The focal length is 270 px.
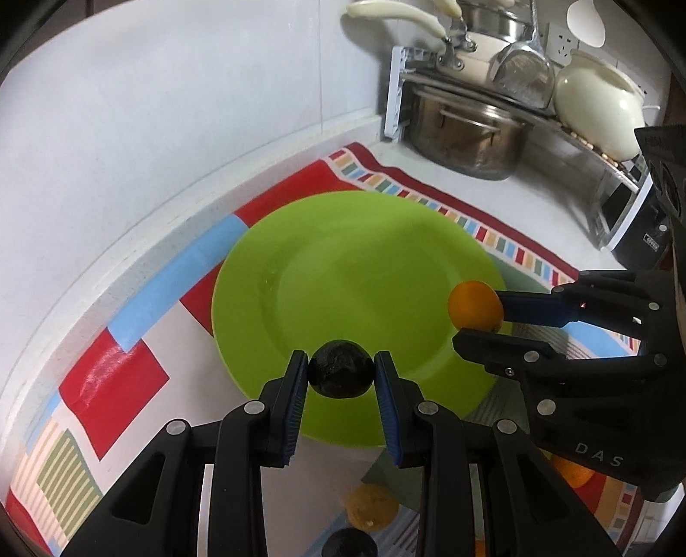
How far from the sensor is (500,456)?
5.0cm

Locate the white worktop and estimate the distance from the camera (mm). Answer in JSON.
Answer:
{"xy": [537, 213], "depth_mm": 297}

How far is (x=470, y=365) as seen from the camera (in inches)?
5.95

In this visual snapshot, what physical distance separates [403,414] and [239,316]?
5.17 inches

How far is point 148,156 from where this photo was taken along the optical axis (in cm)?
14.9

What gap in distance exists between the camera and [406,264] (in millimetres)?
215

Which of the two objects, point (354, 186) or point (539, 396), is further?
point (354, 186)

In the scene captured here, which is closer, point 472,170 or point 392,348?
point 392,348

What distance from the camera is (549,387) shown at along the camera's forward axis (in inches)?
2.69

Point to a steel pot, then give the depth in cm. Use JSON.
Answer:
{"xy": [466, 131], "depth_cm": 28.7}

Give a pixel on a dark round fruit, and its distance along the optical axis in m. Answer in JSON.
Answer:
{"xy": [341, 368], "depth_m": 0.103}

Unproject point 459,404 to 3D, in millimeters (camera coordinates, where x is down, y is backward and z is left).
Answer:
(73, -132, -68)

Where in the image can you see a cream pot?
[598, 110]

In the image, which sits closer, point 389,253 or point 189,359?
point 189,359

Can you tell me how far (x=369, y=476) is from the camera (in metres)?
0.121

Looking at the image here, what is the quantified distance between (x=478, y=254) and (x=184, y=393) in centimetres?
25.5

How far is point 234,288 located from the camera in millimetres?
182

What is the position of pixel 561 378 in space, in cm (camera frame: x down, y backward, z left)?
(3.4, -6.6, -7.8)

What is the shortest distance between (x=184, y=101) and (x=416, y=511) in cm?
32.6

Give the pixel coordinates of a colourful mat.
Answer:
[110,378]

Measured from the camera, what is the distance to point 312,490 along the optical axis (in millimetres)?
116

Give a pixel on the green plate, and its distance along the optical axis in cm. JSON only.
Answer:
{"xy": [343, 256], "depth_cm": 21.9}

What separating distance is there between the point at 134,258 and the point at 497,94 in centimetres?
44.0
